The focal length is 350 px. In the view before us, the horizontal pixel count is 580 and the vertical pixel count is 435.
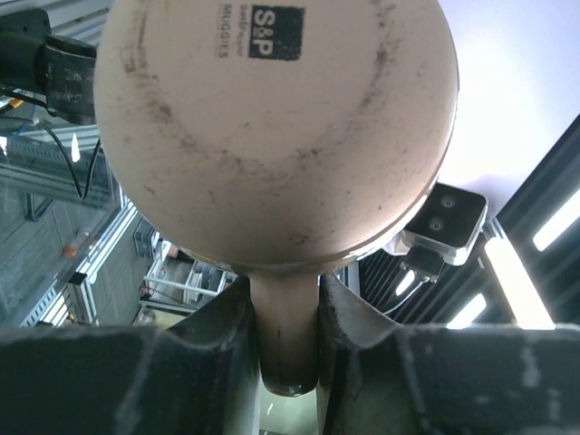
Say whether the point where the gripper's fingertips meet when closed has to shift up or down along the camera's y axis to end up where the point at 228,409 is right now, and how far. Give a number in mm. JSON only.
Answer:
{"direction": "down", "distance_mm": 19}

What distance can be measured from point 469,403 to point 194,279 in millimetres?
4251

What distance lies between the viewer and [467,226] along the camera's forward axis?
209mm

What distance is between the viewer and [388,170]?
0.073 meters

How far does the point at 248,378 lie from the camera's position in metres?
0.096

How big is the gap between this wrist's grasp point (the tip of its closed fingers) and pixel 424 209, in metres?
0.114

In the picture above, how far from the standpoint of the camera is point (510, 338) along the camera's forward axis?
0.033 meters

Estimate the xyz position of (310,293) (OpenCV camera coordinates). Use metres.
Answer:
(0.005, 0.020, 0.092)

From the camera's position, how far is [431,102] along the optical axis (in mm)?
73

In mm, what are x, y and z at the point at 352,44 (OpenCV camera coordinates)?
(12, -35, 70)

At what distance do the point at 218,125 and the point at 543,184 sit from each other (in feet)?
7.908

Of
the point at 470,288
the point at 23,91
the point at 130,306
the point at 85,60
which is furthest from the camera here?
the point at 130,306

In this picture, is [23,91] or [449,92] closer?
[449,92]

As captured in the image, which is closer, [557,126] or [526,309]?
[526,309]

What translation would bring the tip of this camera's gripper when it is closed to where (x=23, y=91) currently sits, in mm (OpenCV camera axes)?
(-344, -182, 299)

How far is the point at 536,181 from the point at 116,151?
2448mm

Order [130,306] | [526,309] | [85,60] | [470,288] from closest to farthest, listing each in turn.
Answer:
[85,60] < [526,309] < [470,288] < [130,306]

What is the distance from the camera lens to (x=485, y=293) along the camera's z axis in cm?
235.0

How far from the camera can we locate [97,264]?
82.8cm

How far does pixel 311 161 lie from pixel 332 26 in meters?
0.028

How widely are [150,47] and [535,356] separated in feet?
0.260

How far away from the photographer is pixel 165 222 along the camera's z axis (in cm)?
8.1

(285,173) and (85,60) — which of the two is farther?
(85,60)

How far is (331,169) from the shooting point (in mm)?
71

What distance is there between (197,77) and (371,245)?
5.3 cm

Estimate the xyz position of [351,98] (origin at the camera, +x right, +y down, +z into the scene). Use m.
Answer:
(0.012, -0.024, 0.070)

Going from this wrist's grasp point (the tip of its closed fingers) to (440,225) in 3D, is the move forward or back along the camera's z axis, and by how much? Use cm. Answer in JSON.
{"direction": "forward", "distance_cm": 6.5}
